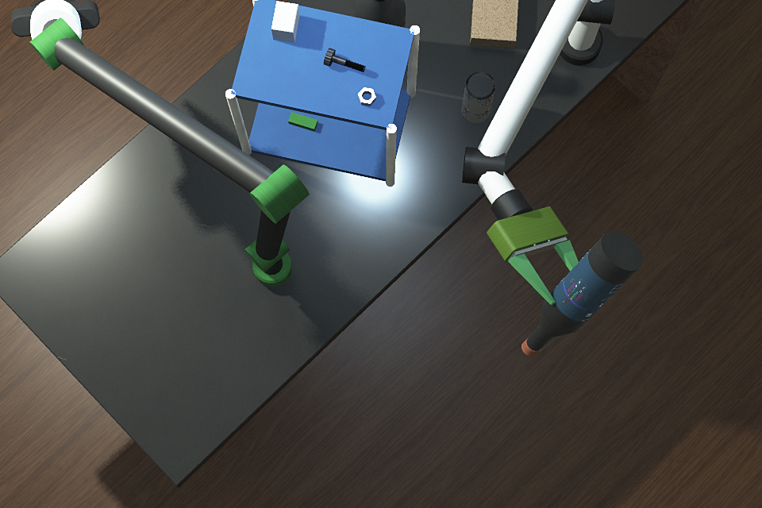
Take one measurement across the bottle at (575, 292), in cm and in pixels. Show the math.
Real span ≈ 7.4 cm
Opposite edges: (562, 280), (595, 312)
Apparent span = sqrt((595 - 562)^2 + (312 - 280)^2) = 46 px
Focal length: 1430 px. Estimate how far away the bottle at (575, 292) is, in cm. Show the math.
Distance = focal length * real span / apparent span = 1430 * 7.4 / 46 = 230.0 cm
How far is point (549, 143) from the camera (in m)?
3.305
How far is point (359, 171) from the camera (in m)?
2.607
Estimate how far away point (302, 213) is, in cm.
260.3
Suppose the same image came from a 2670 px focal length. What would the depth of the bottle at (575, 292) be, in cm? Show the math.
Distance = focal length * real span / apparent span = 2670 * 7.4 / 46 = 429.5 cm
